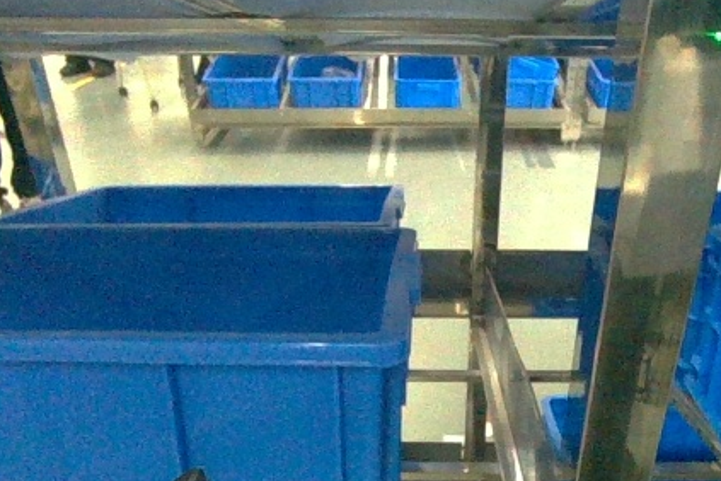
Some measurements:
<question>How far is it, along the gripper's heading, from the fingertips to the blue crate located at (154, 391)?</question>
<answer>10.2 in more.</answer>
